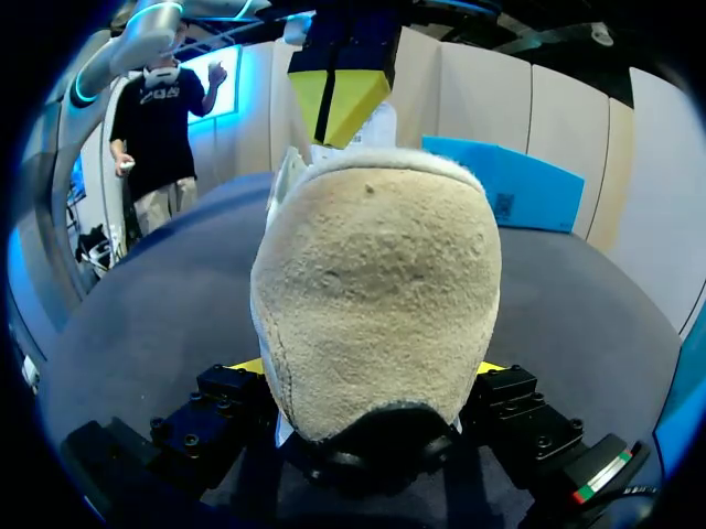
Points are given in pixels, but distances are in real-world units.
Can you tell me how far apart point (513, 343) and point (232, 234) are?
1.184 ft

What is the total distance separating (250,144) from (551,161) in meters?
2.55

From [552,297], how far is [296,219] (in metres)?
0.27

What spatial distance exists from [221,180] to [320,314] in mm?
2147

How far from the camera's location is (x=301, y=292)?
0.05m

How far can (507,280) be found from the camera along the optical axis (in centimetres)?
22.3

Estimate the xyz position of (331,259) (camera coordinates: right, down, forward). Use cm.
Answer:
(-0.8, -0.3, 5.2)

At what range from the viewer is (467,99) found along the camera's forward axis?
136.1 centimetres

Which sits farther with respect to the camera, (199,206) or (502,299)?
(199,206)

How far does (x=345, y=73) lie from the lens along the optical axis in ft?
0.22

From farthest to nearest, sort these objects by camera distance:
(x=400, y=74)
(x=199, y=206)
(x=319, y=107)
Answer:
(x=400, y=74)
(x=199, y=206)
(x=319, y=107)

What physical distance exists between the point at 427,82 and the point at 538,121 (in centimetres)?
99.7

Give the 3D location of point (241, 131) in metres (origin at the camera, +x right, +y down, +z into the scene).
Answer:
(-1.055, -1.159, 1.458)

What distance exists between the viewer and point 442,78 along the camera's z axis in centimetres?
131.5

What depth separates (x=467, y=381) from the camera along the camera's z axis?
6.1 cm

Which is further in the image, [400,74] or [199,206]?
[400,74]

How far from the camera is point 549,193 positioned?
1.108ft

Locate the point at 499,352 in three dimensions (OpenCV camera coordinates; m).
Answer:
(0.095, 0.059, 0.143)

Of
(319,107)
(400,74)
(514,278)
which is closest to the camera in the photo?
(319,107)

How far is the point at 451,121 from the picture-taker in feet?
4.92

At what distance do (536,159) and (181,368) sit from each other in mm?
539

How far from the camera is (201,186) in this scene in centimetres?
153.9

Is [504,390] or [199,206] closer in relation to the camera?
[504,390]
